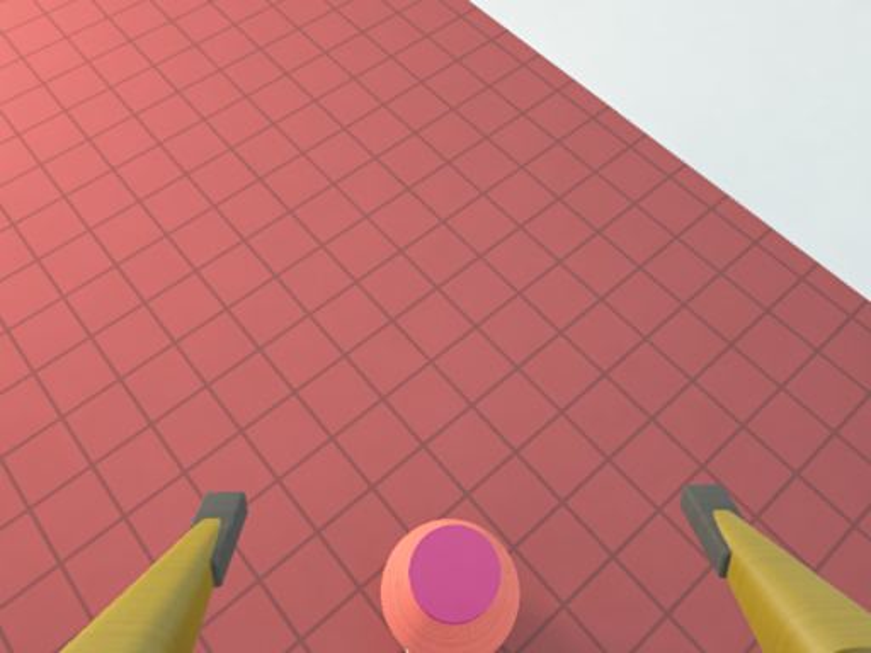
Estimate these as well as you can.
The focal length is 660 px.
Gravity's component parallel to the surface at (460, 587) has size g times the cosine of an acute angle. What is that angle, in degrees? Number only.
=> 90
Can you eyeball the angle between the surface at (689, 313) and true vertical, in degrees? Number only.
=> 90
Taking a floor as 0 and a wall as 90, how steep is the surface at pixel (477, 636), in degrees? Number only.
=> 67
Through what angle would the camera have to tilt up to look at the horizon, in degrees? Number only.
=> 62
